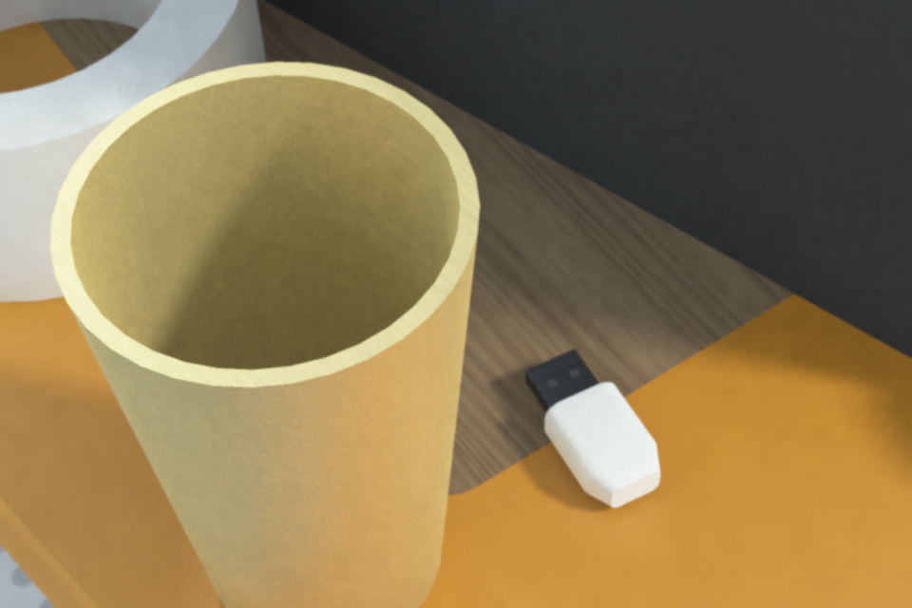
> Tell me the distance from the viewpoint to the surface at (287, 203). Tell me briefly.
Roughly 30.7 cm.
> I want to know how far the surface at (124, 348) is from the camera. Tell me briefly.
25.3 cm.
> How far off is the plug @ (595, 430) from whoever took this picture? Tell me briefly.
Estimated at 35.1 cm.
> depth from camera for the cup @ (281, 275)
Tell me briefly.
About 31.9 cm from the camera.
> Which has the lower depth value, the surface at (205, 242) or the surface at (786, 343)? Tell me briefly.
The closer one is the surface at (205, 242).
> Is it the surface at (710, 83) or the surface at (395, 9) that's farther from the camera? Tell me briefly.
the surface at (395, 9)
> I'm wondering how far the plug @ (595, 430) is from the cup @ (281, 275). Tell me briefly.
7.4 cm
